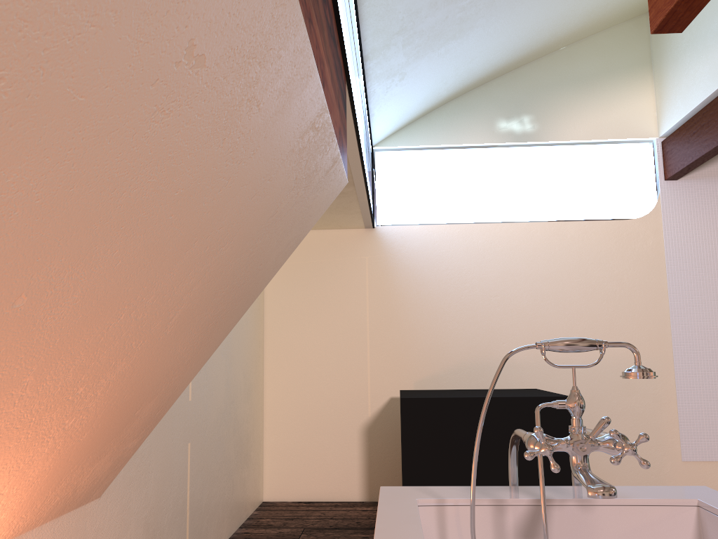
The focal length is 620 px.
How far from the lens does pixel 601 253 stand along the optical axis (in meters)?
4.36

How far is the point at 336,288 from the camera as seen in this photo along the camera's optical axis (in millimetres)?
4442

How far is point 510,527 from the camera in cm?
141

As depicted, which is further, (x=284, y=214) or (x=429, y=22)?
(x=429, y=22)

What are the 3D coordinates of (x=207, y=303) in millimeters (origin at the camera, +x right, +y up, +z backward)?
(-391, -24, -1608)

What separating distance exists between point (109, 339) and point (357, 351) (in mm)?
3208

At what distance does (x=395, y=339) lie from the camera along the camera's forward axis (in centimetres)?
438

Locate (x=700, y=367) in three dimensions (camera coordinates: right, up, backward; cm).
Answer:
(233, -50, -423)

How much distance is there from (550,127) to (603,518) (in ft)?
12.0

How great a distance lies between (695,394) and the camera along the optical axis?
4212 millimetres

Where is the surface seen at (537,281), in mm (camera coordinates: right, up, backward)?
(1254, 93, -4366)

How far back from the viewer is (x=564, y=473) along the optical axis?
315cm

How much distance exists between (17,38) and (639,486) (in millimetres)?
1567

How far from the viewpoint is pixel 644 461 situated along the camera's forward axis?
120 centimetres

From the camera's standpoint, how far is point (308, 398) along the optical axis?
4370 mm

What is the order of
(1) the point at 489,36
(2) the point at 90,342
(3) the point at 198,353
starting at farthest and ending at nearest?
(1) the point at 489,36, (3) the point at 198,353, (2) the point at 90,342

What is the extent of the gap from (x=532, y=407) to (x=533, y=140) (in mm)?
2191

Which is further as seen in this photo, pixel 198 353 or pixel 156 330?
pixel 198 353

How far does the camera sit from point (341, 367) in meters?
4.38

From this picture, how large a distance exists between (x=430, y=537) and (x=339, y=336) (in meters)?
3.01

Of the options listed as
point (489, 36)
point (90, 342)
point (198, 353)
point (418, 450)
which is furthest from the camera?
point (489, 36)

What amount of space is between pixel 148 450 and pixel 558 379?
9.52ft

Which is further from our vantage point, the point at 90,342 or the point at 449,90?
the point at 449,90
